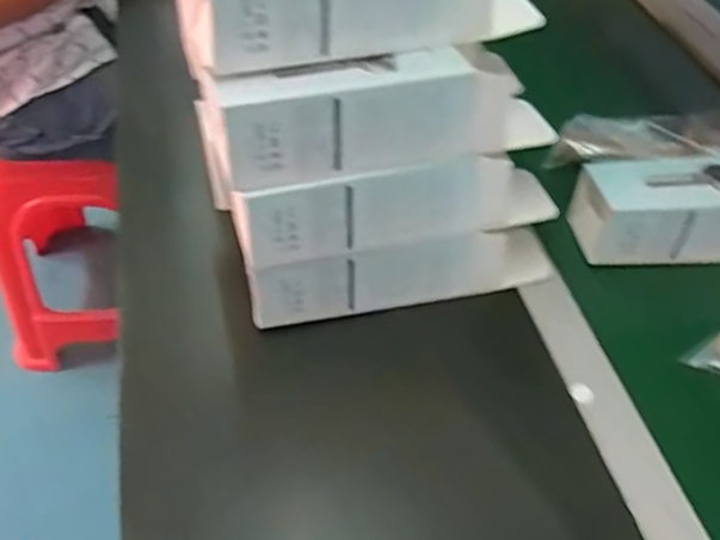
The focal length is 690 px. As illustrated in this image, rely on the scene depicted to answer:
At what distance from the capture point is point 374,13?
0.415 m

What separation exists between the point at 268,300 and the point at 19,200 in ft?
2.519

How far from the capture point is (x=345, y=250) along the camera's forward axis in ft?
1.548

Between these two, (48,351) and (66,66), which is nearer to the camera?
(66,66)

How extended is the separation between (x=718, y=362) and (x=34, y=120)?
2.933ft

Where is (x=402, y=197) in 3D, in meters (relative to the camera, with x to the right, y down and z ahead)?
(0.029, -0.049, 0.466)

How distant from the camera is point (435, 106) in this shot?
17.23 inches

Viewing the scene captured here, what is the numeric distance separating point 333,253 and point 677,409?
446 mm

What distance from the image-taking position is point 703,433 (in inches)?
27.86

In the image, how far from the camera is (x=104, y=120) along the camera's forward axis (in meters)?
0.978

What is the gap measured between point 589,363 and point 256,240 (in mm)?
256

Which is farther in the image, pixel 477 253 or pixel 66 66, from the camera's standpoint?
pixel 66 66

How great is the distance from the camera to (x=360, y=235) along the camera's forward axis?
46.9 centimetres

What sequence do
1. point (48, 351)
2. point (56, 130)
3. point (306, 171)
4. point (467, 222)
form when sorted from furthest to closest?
point (48, 351), point (56, 130), point (467, 222), point (306, 171)

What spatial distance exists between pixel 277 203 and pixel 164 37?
0.596 m

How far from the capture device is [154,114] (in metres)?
0.984

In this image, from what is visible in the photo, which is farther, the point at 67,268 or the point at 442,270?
the point at 67,268

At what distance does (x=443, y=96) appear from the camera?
0.436m

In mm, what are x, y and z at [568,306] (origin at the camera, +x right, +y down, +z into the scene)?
(164, 29, 541)

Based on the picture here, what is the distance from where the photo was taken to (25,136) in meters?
0.977

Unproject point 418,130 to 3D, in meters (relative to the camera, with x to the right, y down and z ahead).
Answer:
(0.038, -0.090, 0.443)

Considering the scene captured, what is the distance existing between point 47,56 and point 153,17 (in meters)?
0.187

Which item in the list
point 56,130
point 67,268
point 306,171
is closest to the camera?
point 306,171
